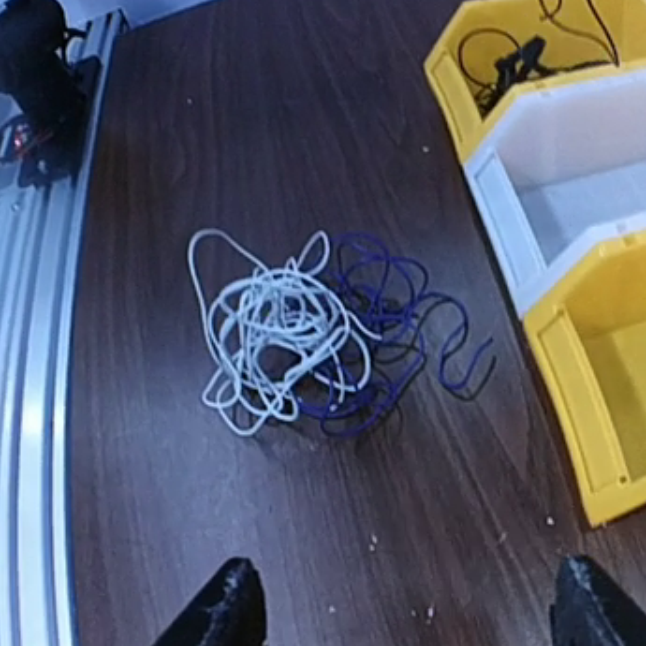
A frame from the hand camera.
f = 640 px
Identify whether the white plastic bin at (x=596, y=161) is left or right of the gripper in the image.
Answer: right
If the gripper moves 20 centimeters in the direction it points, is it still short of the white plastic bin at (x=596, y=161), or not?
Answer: yes
